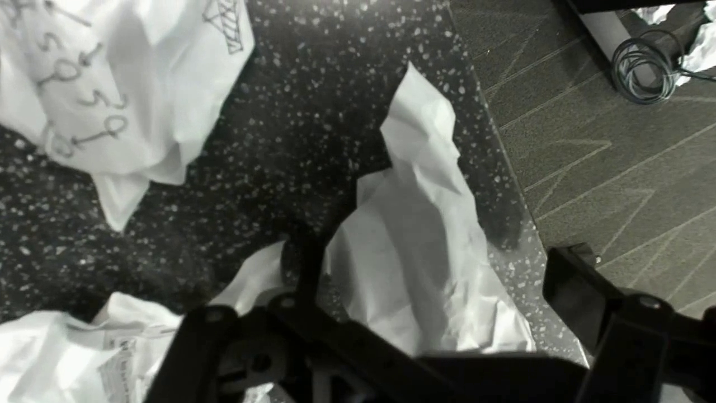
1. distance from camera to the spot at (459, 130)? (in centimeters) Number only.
15.3
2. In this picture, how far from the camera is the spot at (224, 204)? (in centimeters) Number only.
15.0
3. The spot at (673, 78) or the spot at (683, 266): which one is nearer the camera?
spot at (673, 78)
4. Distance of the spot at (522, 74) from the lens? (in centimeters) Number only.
103.6
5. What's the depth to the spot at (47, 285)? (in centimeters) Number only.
15.2
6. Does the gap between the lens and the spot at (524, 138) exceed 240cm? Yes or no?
No
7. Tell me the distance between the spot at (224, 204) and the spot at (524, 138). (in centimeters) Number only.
108.7
